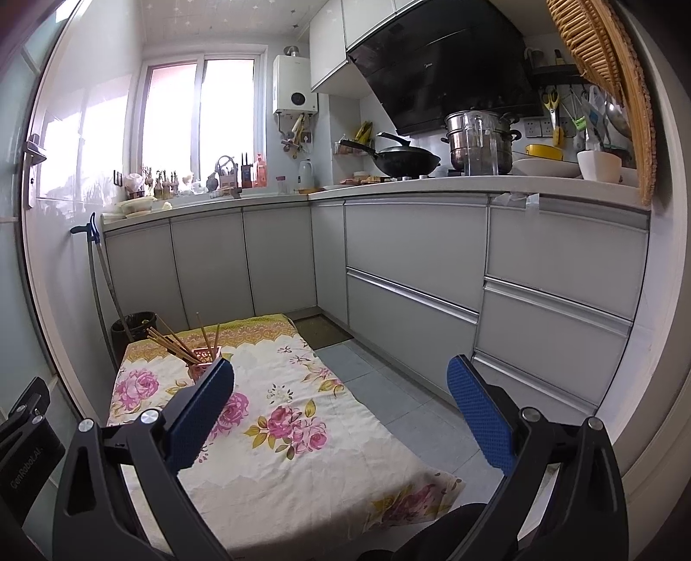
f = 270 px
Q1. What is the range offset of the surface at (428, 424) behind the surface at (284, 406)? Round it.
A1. 28 centimeters

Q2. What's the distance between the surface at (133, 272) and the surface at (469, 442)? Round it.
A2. 167 centimeters

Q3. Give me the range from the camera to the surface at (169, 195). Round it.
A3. 156 centimeters

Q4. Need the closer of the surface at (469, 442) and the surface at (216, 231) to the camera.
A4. The surface at (469, 442)

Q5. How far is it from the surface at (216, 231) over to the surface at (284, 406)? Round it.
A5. 109 centimeters

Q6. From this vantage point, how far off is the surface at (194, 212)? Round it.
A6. 120 centimeters

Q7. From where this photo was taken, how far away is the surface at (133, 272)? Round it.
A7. 109 centimeters

